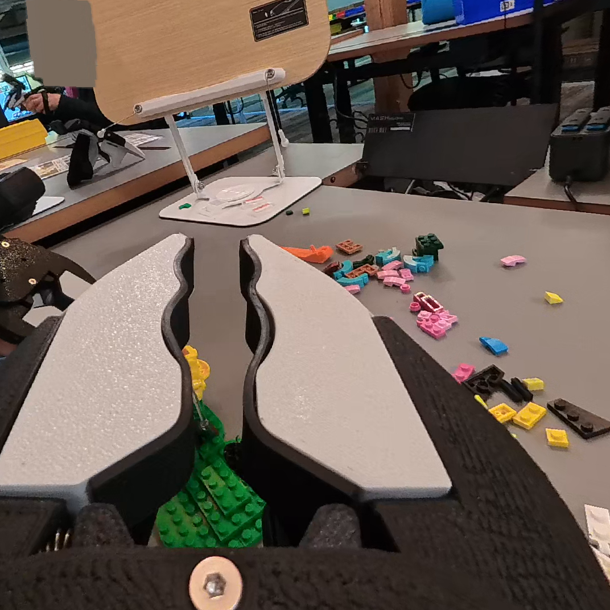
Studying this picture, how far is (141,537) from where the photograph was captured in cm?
23.6

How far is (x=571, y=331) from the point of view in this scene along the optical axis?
12.97 inches

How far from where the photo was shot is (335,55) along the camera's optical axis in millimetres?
2000

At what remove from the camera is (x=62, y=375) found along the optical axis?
0.247 feet

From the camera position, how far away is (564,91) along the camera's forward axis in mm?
3488

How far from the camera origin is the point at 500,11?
163.9cm

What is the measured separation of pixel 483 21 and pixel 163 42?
1.39m

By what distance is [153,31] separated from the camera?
56.5 cm

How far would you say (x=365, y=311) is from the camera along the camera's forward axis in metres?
0.10

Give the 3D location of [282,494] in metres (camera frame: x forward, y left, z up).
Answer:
(0.076, 0.005, -0.030)

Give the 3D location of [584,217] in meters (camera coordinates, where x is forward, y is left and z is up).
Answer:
(0.452, -0.231, 0.080)

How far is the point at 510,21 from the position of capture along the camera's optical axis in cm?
150.2

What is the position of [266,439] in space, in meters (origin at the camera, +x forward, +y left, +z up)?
(0.072, 0.007, -0.020)
